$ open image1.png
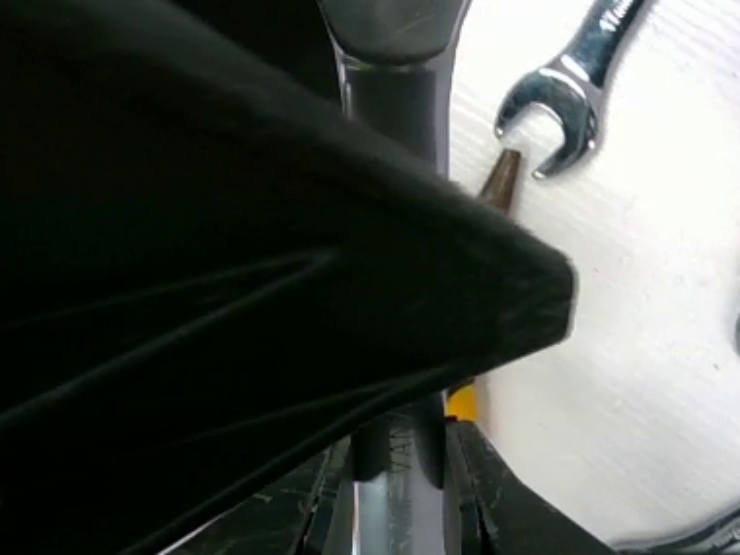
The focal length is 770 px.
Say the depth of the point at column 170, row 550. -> ~0.085 meters
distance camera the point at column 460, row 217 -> ~0.082 meters
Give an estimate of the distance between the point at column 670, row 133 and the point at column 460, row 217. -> ~0.188 meters
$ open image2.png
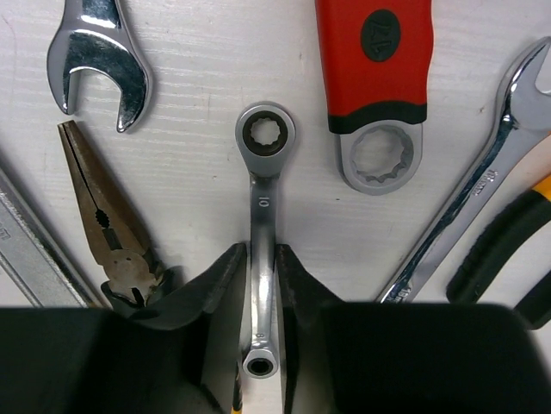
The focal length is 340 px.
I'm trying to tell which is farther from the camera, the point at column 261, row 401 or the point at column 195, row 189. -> the point at column 261, row 401
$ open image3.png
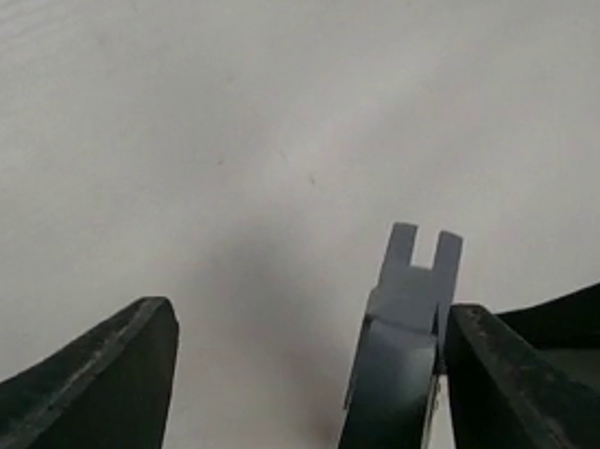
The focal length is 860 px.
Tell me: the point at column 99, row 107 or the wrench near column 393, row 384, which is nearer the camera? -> the wrench near column 393, row 384
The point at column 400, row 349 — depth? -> ~0.138 meters
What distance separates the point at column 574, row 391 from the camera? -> ~0.099 meters
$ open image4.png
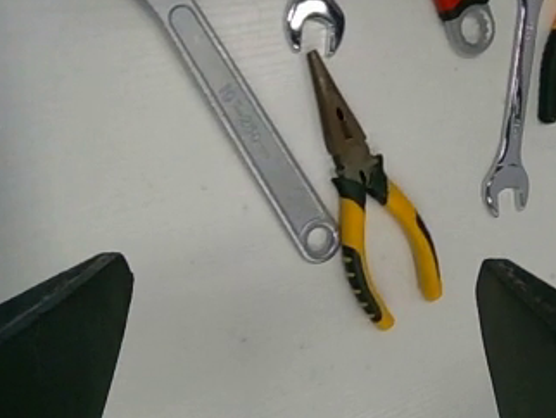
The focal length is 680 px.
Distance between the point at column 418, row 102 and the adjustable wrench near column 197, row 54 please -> ~0.137 meters
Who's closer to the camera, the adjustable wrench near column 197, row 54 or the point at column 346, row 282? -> the adjustable wrench near column 197, row 54
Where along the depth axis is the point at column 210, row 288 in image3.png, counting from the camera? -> ~0.286 meters
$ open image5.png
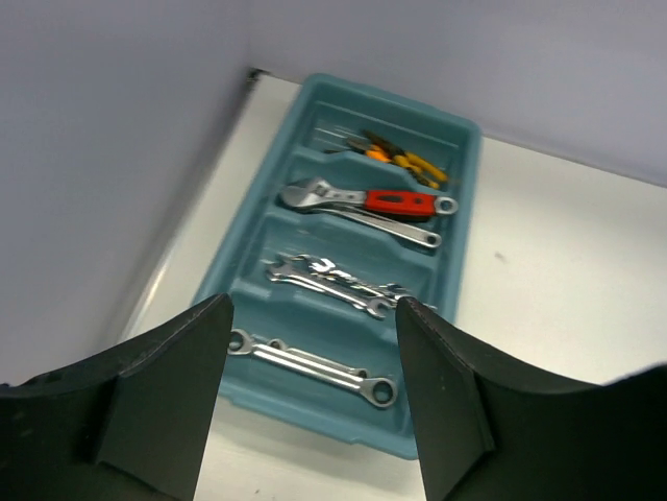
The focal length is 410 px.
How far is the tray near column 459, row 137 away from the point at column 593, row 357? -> ~0.385 meters
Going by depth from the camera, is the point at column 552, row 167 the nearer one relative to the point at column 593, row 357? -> no
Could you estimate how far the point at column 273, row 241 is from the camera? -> ~0.587 meters
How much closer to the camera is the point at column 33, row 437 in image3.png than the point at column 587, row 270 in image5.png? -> 0.561 meters
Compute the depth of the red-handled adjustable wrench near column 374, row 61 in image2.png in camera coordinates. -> ~0.103 meters
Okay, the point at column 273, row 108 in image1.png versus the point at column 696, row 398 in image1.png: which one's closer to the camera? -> the point at column 273, row 108 in image1.png
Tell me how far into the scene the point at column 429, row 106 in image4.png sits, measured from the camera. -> ~0.395 meters
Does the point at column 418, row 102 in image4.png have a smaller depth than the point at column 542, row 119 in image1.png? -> no
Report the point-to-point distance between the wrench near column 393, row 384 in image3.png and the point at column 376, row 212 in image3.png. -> ~0.207 meters
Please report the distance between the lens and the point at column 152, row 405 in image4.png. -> ~0.357 meters
